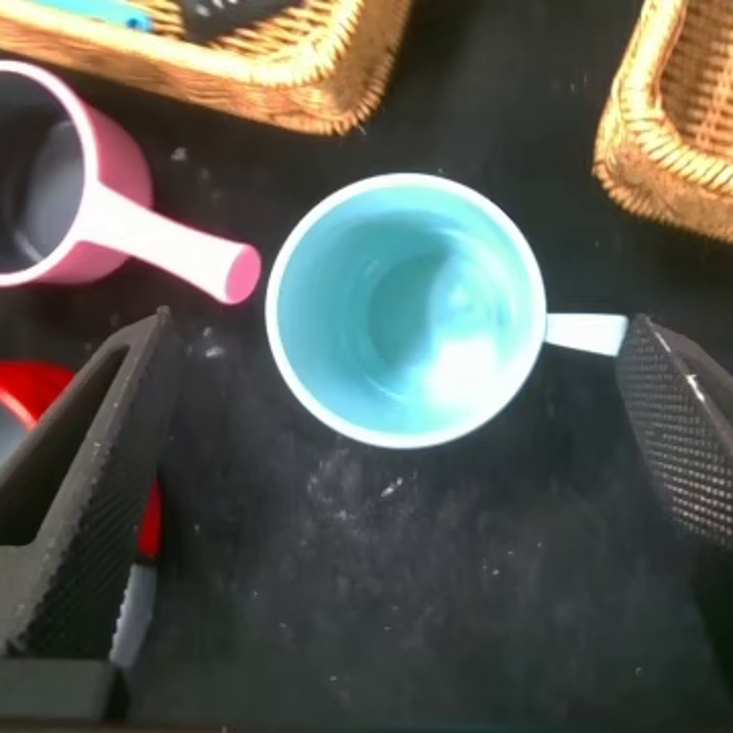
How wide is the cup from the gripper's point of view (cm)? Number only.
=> 7.9
